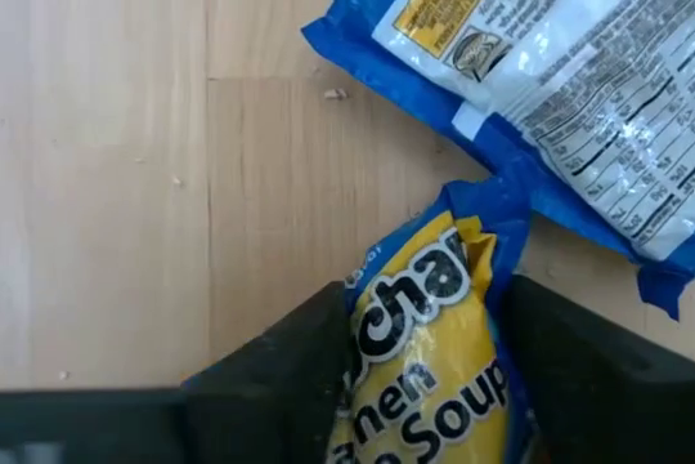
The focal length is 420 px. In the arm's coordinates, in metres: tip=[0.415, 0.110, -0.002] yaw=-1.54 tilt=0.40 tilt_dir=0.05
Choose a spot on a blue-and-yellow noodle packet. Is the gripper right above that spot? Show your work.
Blue-and-yellow noodle packet: pixel (424, 338)
Going straight down, the gripper lands at: (425, 303)
Error right in the picture ~ -0.002 m
Error up in the picture ~ -0.005 m
Picture right, in the arm's axes = (cos(yaw), sin(yaw)) = (cos(-1.54), sin(-1.54)) = (0.031, -1.000)
Picture up, in the arm's axes = (-sin(yaw), cos(yaw)) = (1.000, 0.031)
Move = error right * picture right + error up * picture up = -0.002 * (0.031, -1.000) + (-0.005) * (1.000, 0.031) = (-0.005, 0.002) m
New position = tip + move = (0.415, 0.110) + (-0.005, 0.002) = (0.410, 0.112) m
Distance to move = sqrt((-0.005)**2 + 0.002**2) = 0.005 m
Lined up (within 0.02 m)? 0.005 < 0.02, so yes
